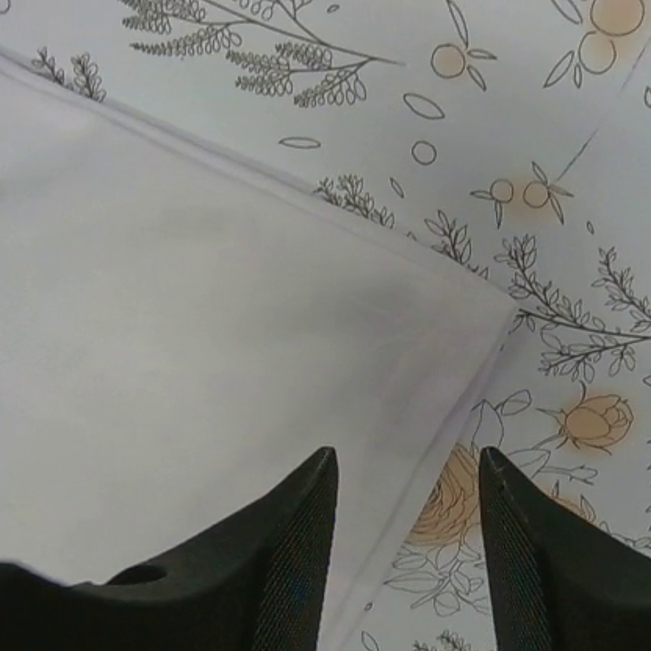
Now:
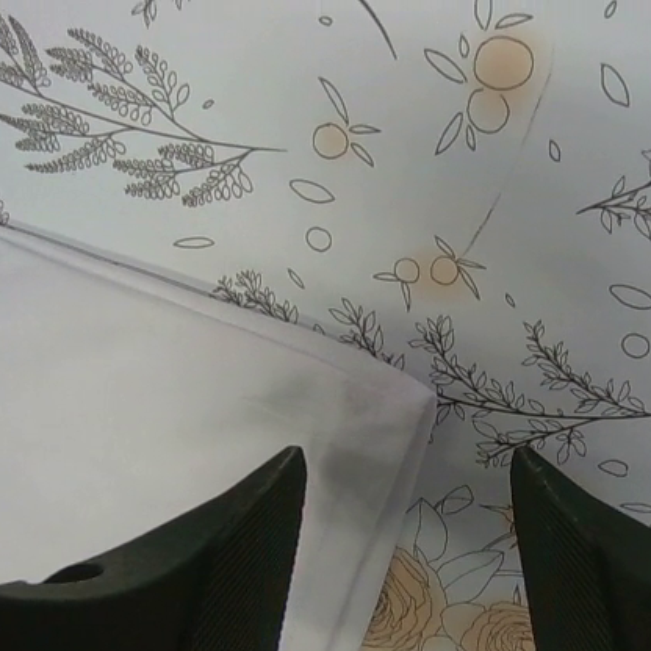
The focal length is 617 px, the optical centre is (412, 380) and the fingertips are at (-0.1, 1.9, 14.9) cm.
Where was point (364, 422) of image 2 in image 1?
[442, 326]
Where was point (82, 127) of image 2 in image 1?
[197, 13]
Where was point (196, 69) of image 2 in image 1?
out of view
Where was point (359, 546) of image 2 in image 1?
[422, 444]
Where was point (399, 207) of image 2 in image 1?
[504, 131]
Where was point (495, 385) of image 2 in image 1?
[565, 302]
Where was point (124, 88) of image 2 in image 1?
out of view
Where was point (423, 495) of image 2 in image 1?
[486, 397]
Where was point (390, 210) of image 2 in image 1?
[495, 133]
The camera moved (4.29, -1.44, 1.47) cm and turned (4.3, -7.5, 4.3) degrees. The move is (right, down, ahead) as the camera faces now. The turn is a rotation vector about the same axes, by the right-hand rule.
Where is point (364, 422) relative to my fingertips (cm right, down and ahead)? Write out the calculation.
In image 1: (442, 326)
Lens distortion: small
With the camera's turn undone = (442, 326) rotated by (-4.3, 7.5, -4.3) degrees = (521, 367)
Parallax in x = 521 - 364 = 157 px
Pixels from centre = 521 - 412 = 109 px
Depth = (focal length × move right - pixels from centre × move ahead) / parallax = (617 × 4.29 - 109 × 1.47) / 157 = (2646.93 - 160.23) / 157 = 2486.7 / 157 = 15.8 cm
Right of the camera = (x - centre x) × depth / focal length = (364 - 412) × 15.8 / 617 = -1.2 cm
Down from the camera = (y - centre y) × depth / focal length = (422 - 380) × 15.8 / 617 = 1.1 cm
From the fingertips = (right, down, depth) - fingertips = (-1.2, 1.1, 15.8) - (-0.1, 1.9, 14.9) = (-1.1, -0.8, 0.9) cm
Is that point where the fingertips would close? maybe
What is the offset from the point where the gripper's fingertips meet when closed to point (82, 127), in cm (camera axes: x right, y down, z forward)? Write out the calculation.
In image 1: (197, 13)
Lens distortion: small
With the camera's turn undone = (197, 13) rotated by (-4.3, 7.5, -4.3) degrees = (268, 98)
Parallax in x = 268 - 82 = 186 px
Pixels from centre = 268 - 412 = -144 px
Depth = (focal length × move right - pixels from centre × move ahead) / parallax = (617 × 4.29 - (-144) × 1.47) / 186 = (2646.93 - (-211.68)) / 186 = 2858.61 / 186 = 15.4 cm
Right of the camera ≈ -8.4 cm
Down from the camera ≈ -6.4 cm
From the fingertips = (right, down, depth) - fingertips = (-8.4, -6.4, 15.4) - (-0.1, 1.9, 14.9) = (-8.3, -8.3, 0.5) cm
Is that point where the fingertips would close? no
